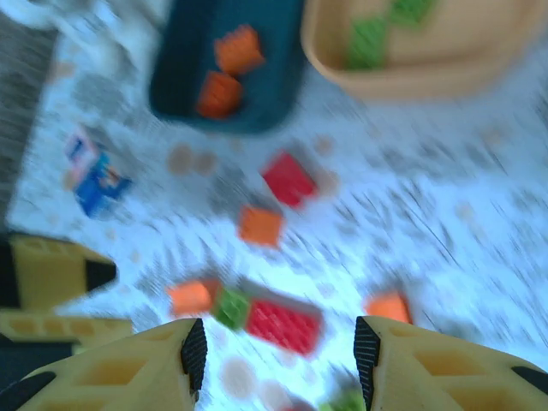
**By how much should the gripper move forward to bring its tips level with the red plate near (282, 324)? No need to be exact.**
It's 15 cm.

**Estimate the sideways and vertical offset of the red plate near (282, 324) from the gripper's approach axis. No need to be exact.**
Shift 1 cm to the right and 14 cm down.

